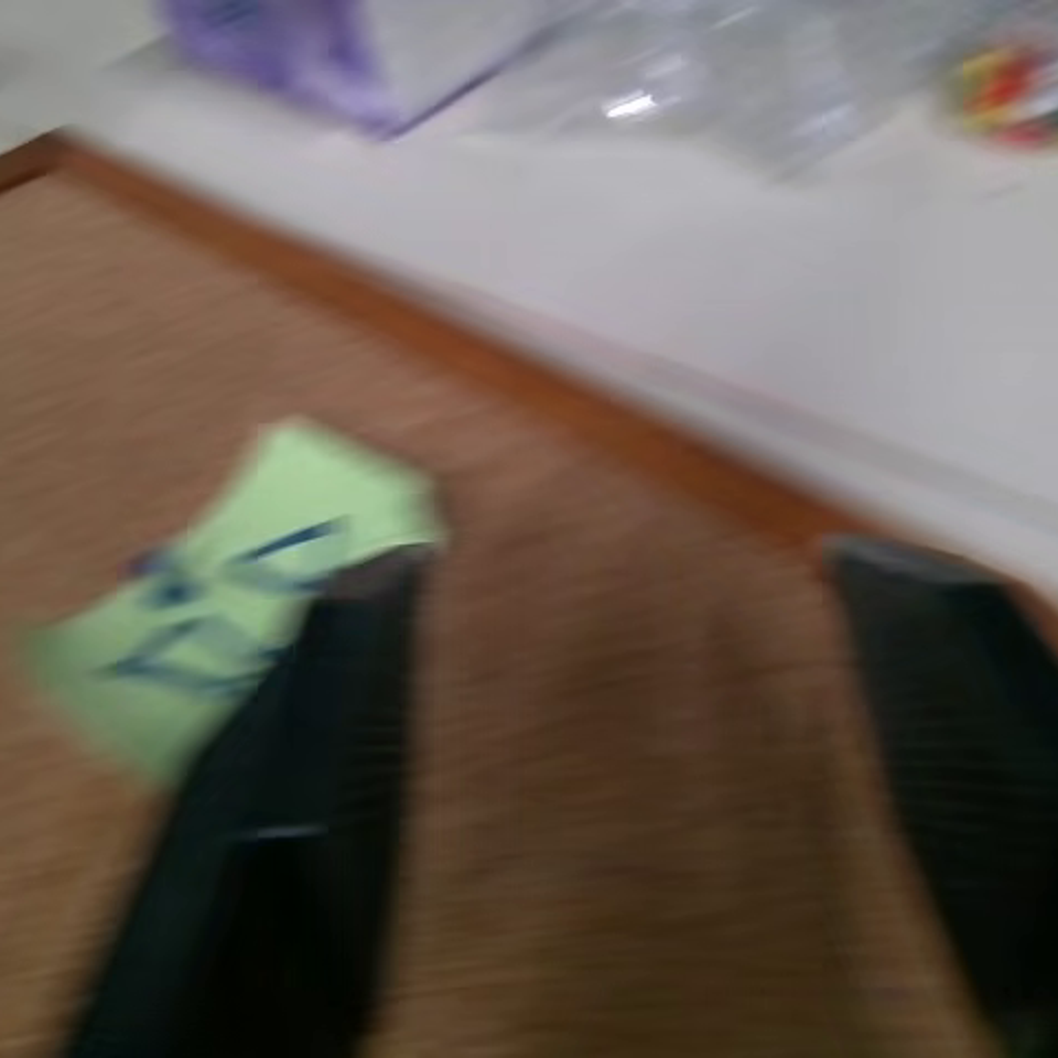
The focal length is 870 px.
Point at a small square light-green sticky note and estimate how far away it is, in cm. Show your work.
Pixel: (146, 671)
Opposite edges: (79, 729), (378, 455)
Apparent span = √((378 - 79)² + (729 - 455)²) = 406 px
Real span ≈ 8.2 cm
Depth = focal length × real span / apparent span = 870 × 8.2 / 406 = 17.6 cm
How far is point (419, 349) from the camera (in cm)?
22.2
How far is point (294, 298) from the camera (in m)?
0.237
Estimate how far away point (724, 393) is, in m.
0.218
